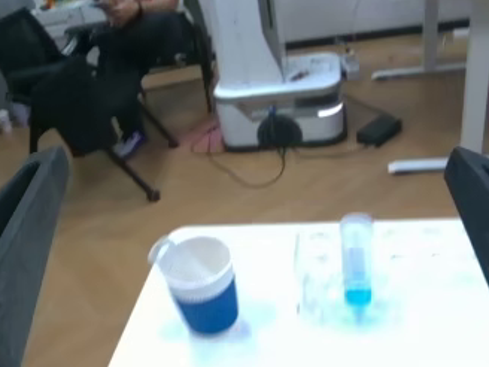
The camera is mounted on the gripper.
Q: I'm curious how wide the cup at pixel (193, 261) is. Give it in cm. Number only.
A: 6.5
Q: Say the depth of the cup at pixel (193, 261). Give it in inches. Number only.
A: 19.9
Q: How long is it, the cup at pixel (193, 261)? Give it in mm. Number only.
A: 104
